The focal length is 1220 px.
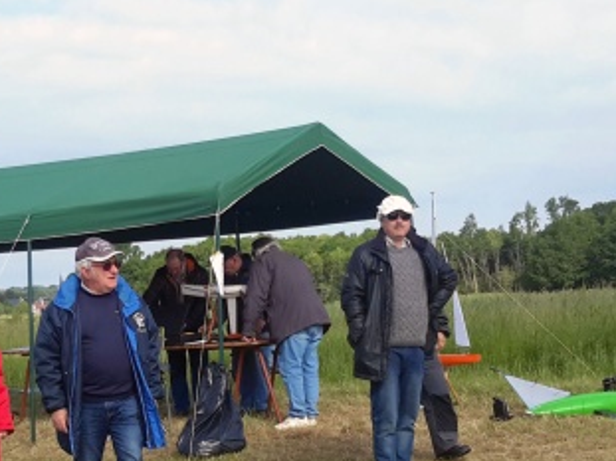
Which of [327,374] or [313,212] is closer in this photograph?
[313,212]

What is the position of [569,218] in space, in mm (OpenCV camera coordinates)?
(6736, -277, 32603)

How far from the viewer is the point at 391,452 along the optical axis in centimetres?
659

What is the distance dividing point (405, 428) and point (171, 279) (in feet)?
15.1

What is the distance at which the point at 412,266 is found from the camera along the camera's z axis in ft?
22.2

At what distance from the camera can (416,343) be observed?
260 inches

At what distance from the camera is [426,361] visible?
7.42 m

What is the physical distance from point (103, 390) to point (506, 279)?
13.3m

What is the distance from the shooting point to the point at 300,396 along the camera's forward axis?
10.00m

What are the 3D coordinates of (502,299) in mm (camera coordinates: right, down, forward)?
(2677, 973, 17274)

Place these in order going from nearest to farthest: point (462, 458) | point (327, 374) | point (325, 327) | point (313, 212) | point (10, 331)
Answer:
point (462, 458)
point (325, 327)
point (313, 212)
point (327, 374)
point (10, 331)

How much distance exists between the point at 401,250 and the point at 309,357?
11.3 ft

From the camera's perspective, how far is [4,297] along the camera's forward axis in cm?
1143

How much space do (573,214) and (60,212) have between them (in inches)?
1077

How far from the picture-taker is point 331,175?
10.8 metres

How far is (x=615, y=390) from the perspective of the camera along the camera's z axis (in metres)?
10.7

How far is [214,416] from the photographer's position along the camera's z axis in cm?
839

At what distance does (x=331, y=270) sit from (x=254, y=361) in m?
19.3

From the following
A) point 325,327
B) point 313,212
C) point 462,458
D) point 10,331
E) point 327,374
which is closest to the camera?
point 462,458

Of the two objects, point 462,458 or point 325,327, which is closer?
point 462,458

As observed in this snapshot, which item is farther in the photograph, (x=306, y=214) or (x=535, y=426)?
(x=306, y=214)

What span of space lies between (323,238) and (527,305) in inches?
644

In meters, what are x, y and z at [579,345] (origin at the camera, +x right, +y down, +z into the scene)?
(3.17, 1.36, 14.66)
